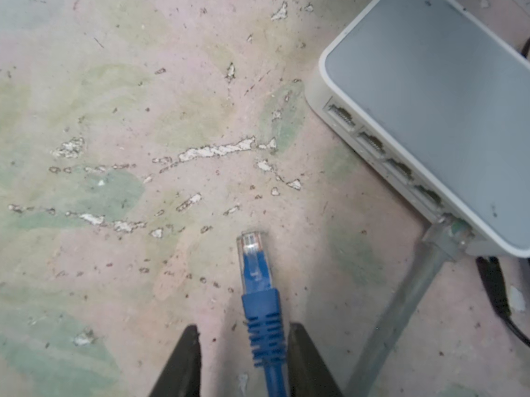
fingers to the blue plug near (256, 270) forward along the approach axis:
2.6 cm
